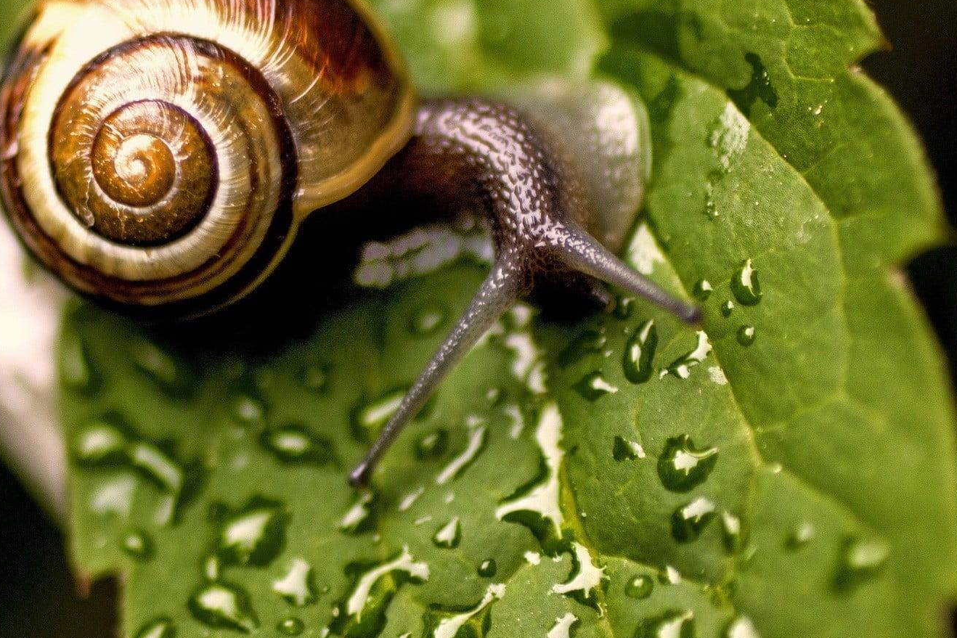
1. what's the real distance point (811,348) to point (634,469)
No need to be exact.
1 cm
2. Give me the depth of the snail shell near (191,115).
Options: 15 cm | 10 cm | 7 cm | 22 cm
7 cm
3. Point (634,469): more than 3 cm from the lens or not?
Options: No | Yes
Yes
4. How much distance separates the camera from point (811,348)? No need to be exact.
6 cm
